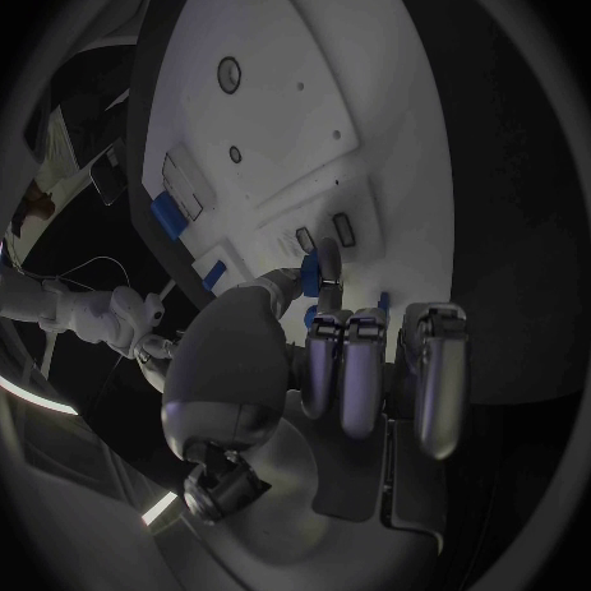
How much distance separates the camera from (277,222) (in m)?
0.148

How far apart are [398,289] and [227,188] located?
0.600ft

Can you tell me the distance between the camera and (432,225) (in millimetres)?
92

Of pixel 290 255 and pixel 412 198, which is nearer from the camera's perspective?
pixel 412 198

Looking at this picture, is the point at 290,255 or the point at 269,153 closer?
the point at 269,153

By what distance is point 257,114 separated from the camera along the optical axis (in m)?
0.091

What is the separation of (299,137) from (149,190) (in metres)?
0.310

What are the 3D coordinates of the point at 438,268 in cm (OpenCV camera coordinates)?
(11.0, -1.6, 10.7)

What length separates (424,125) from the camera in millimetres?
61

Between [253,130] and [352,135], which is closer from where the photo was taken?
[352,135]

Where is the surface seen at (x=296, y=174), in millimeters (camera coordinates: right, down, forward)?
(1, -68, 110)

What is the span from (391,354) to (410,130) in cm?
19.9

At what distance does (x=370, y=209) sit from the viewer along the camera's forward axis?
102 millimetres

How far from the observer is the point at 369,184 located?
0.318ft

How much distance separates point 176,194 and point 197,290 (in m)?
0.323

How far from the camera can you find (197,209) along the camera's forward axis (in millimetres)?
169

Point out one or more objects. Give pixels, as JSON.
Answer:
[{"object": "slotted plate", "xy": [321, 232]}]

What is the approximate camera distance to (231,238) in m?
0.209
